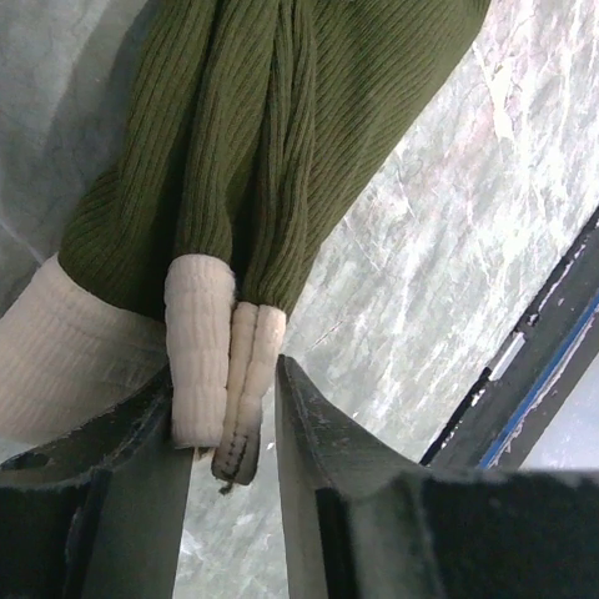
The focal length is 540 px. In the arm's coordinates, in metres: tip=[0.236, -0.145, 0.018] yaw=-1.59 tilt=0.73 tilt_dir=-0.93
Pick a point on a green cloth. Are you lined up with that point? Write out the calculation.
Green cloth: at (286, 86)
Where the gripper would land if lowered straight down: (209, 344)
Offset right in the image ≈ 0.009 m
Offset up in the image ≈ 0.072 m
Image right, in the arm's axes = (cos(yaw), sin(yaw)) = (cos(-1.59), sin(-1.59)) = (-0.019, -1.000)
Image up, in the arm's axes = (-sin(yaw), cos(yaw)) = (1.000, -0.019)
Move = offset right * image right + offset up * image up = 0.009 * (-0.019, -1.000) + 0.072 * (1.000, -0.019) = (0.072, -0.010) m
Target = tip + move = (0.236, -0.145) + (0.072, -0.010) = (0.308, -0.155) m
Distance to move = sqrt(0.072^2 + (-0.010)^2) = 0.073 m
Lined up (within 0.02 m)? 0.073 >= 0.02, so no
